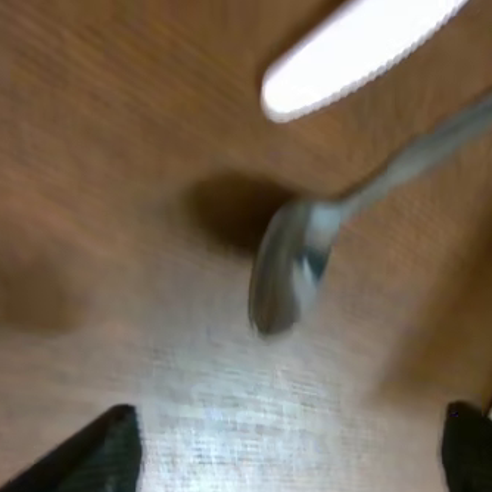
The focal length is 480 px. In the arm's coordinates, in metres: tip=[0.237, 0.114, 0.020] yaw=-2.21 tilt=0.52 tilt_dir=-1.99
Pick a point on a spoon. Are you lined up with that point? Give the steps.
Spoon: pixel (290, 273)
Spot straight below the gripper: (222, 344)
Offset right in the image ≈ 0.012 m
Offset up in the image ≈ 0.024 m
Image right, in the arm's axes = (cos(yaw), sin(yaw)) = (cos(-2.21), sin(-2.21)) = (-0.597, -0.803)
Image up, in the arm's axes = (-sin(yaw), cos(yaw)) = (0.803, -0.597)
Move = offset right * image right + offset up * image up = 0.012 * (-0.597, -0.803) + 0.024 * (0.803, -0.597) = (0.012, -0.024) m
New position = tip + move = (0.237, 0.114) + (0.012, -0.024) = (0.249, 0.090) m
Length of the move = sqrt(0.012^2 + (-0.024)^2) = 0.027 m
Lined up (within 0.02 m)? 0.027 >= 0.02, so no
